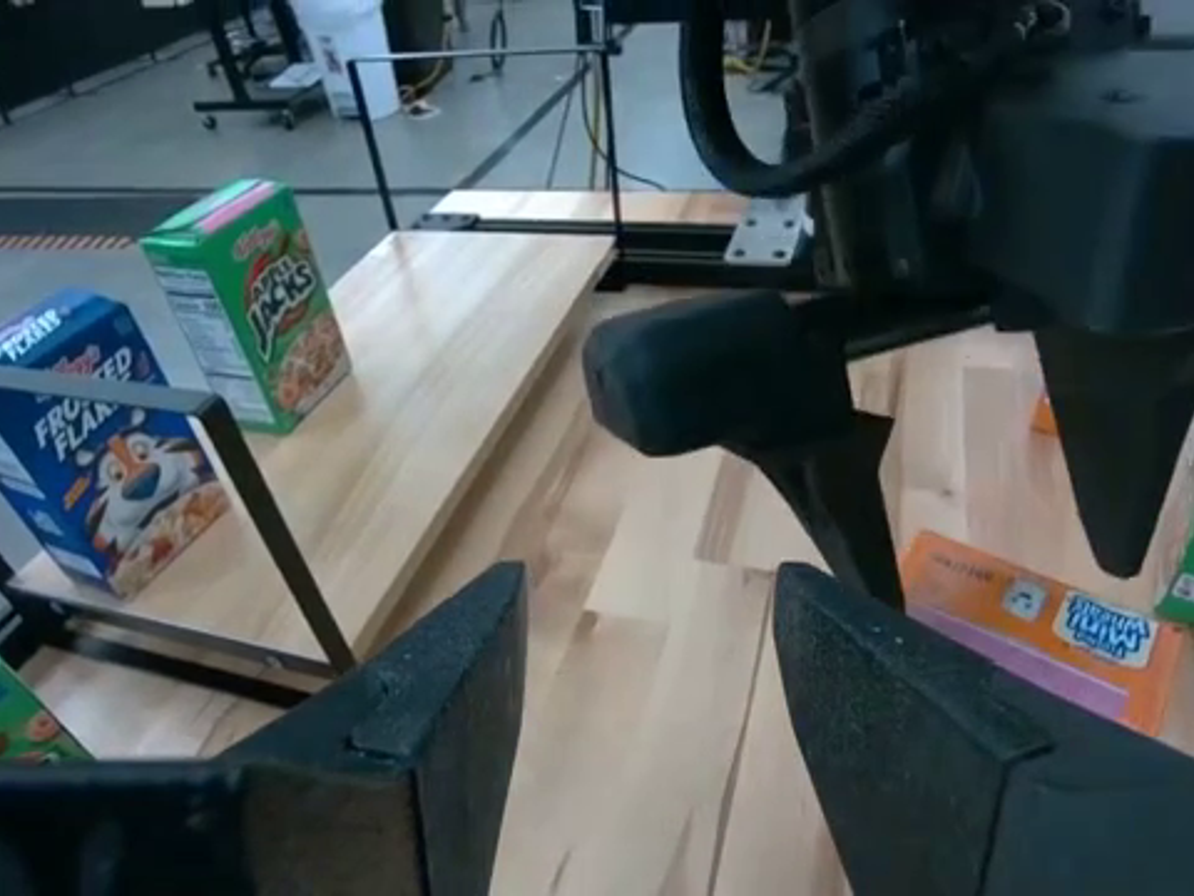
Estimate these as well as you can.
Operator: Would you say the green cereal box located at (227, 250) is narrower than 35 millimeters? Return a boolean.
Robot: false
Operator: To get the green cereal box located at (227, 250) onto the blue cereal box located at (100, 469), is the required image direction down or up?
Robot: down
